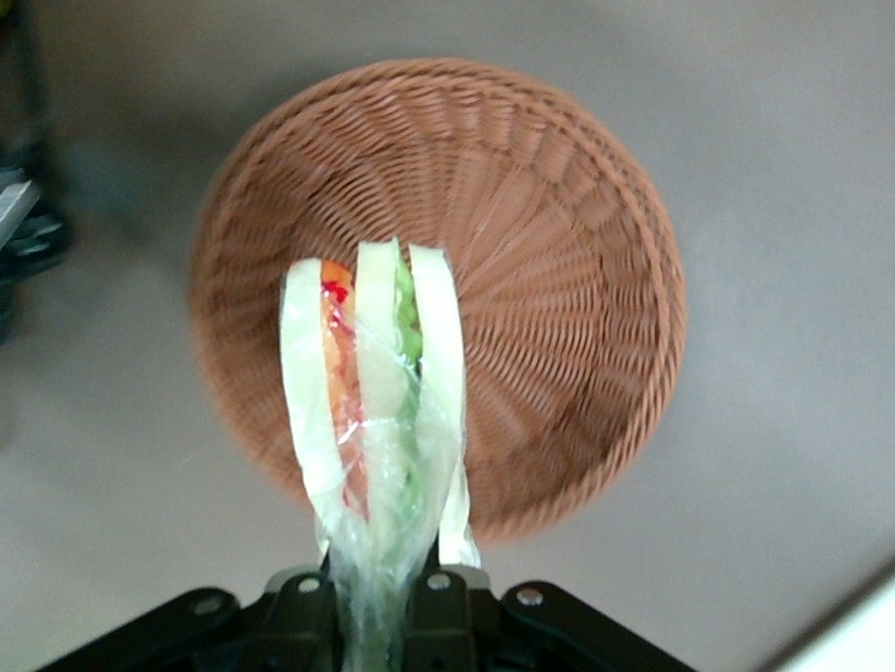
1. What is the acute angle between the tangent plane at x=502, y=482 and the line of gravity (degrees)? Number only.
36
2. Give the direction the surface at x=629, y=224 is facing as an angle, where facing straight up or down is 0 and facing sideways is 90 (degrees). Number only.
64
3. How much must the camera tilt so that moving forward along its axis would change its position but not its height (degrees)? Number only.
74
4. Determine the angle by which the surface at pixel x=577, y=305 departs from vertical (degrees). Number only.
85
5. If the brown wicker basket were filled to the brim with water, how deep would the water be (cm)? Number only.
4.6
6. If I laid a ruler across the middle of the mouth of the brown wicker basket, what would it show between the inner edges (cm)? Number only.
26.8
